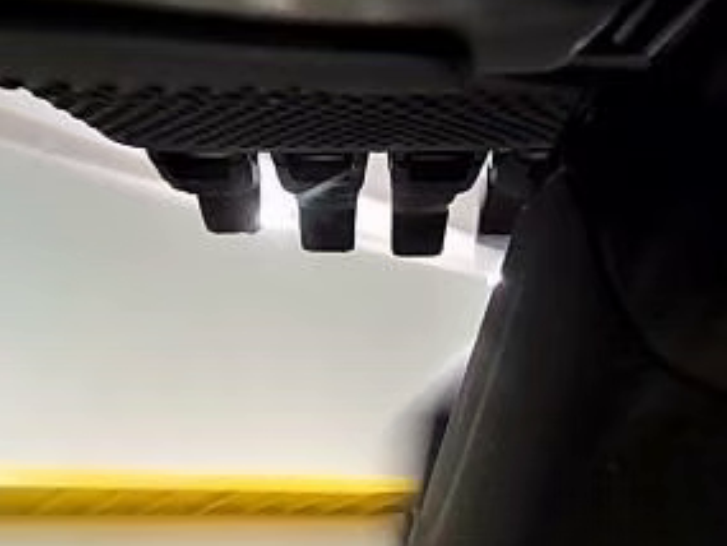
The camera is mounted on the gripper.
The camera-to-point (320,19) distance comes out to 6.1 cm.
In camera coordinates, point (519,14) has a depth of 6.0 cm.
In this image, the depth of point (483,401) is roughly 7.2 cm.
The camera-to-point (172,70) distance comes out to 6.9 cm.
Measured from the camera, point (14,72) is 7.1 cm away.
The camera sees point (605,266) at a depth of 6.1 cm.
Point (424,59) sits 6.3 cm from the camera.
